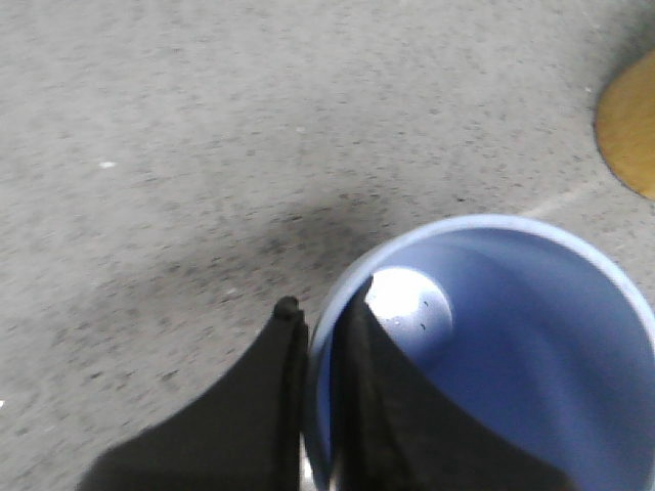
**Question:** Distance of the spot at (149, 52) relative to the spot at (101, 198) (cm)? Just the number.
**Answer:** 8.2

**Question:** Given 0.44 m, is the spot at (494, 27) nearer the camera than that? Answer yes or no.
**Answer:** Yes.

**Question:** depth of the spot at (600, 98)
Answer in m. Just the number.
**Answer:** 0.277

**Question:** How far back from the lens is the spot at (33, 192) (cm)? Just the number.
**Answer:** 24.5

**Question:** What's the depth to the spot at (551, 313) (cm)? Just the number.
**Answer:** 14.5

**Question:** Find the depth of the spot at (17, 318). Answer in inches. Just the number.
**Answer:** 9.2

